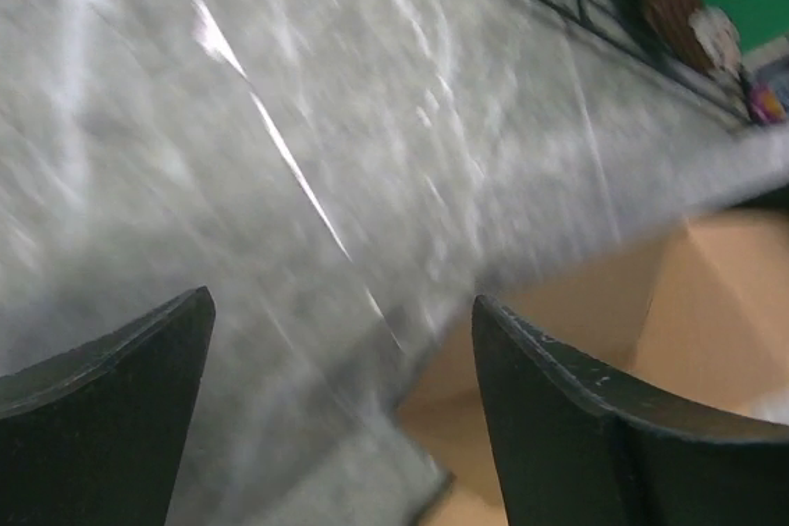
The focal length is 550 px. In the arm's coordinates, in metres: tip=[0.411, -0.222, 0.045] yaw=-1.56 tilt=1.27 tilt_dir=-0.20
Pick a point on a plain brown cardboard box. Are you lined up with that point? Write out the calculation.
Plain brown cardboard box: pixel (699, 308)
Where the gripper would land if lowered straight down: (290, 322)
Gap right in the picture ~ 0.080 m
Gap up in the picture ~ 0.000 m
Picture right, in the arm's axes = (cos(yaw), sin(yaw)) = (cos(-1.56), sin(-1.56)) = (0.011, -1.000)
Picture up, in the arm's axes = (-sin(yaw), cos(yaw)) = (1.000, 0.011)
Move = gap right * picture right + gap up * picture up = 0.080 * (0.011, -1.000) + 0.000 * (1.000, 0.011) = (0.001, -0.080) m
New position = tip + move = (0.411, -0.222) + (0.001, -0.080) = (0.412, -0.302) m
Length of the move = sqrt(0.001**2 + (-0.080)**2) = 0.080 m
Lined up (within 0.02 m)? 0.080 >= 0.02, so no
